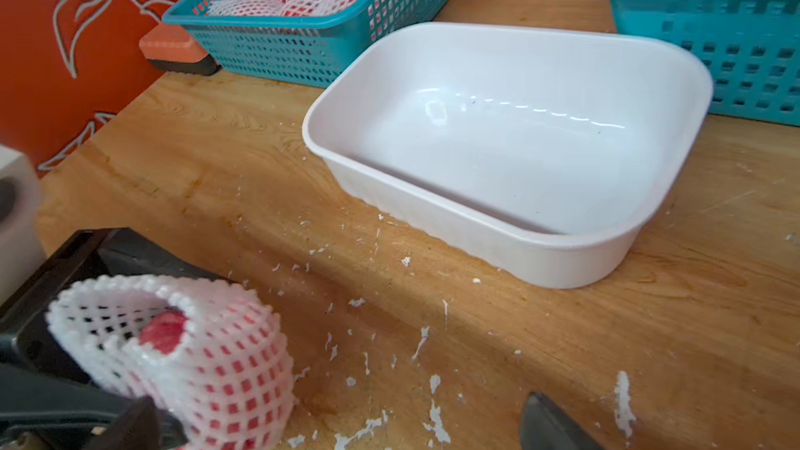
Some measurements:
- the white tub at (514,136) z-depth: 32.9 centimetres
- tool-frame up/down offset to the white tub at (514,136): 2.3 centimetres down
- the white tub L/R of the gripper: right
